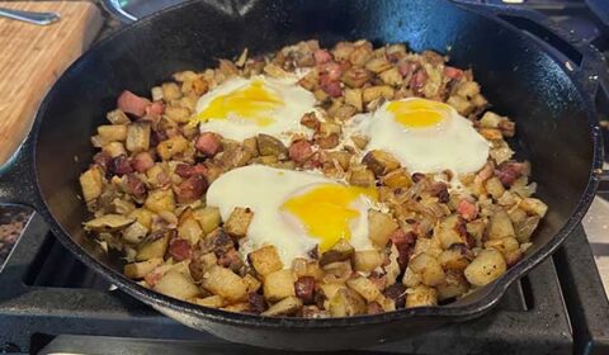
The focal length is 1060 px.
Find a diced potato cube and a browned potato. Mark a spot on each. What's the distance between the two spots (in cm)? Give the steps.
Diced potato cube: at (108, 223), depth ≈ 57.6 cm
Browned potato: at (225, 283), depth ≈ 53.9 cm
Gap across the image ≈ 7.2 cm
Depth gap = 57.6 − 53.9 = 3.7 cm
Total distance = √(gap across the image² + depth gap²) = √(7.2² + 3.7²) = 8.1 cm
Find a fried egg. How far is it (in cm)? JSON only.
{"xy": [294, 209], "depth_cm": 57.3}
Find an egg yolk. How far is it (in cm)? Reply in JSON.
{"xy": [327, 211], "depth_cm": 57.1}
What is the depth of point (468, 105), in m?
0.66
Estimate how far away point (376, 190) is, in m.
0.60
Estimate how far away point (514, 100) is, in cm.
65.5
